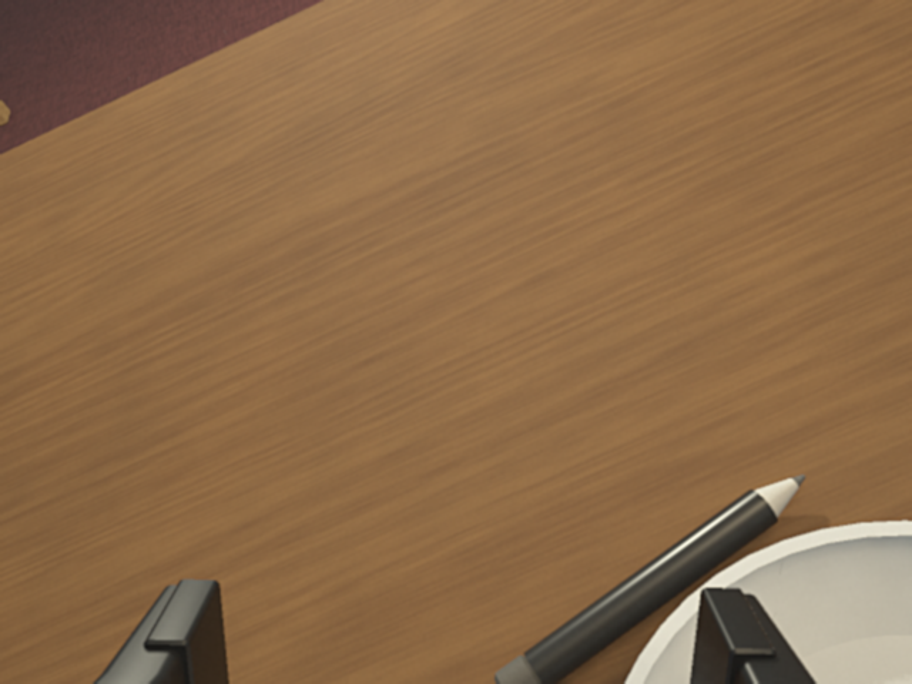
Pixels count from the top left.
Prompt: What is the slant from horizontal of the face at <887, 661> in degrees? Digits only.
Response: 0

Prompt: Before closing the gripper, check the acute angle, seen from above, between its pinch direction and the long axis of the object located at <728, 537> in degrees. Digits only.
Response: 30

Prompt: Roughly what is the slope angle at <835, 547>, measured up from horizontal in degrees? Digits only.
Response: 63

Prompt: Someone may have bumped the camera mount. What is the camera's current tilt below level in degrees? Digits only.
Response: 46

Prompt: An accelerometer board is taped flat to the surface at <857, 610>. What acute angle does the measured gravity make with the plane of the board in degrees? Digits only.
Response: 62

